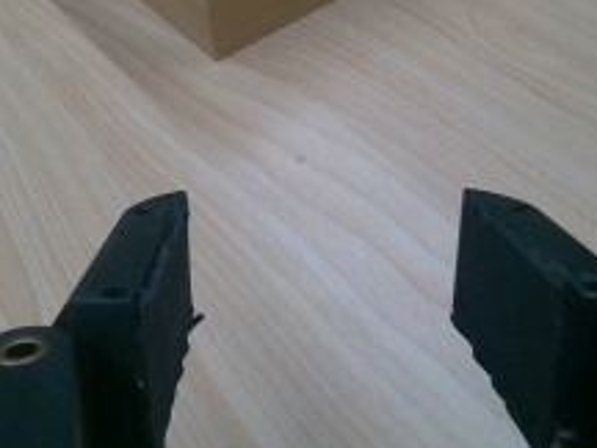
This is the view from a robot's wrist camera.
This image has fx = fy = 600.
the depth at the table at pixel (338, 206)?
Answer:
21.7 cm
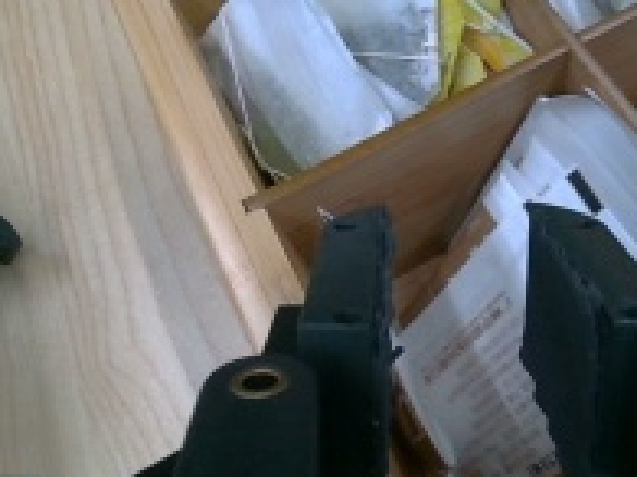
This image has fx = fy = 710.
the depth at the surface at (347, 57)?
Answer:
15.1 cm
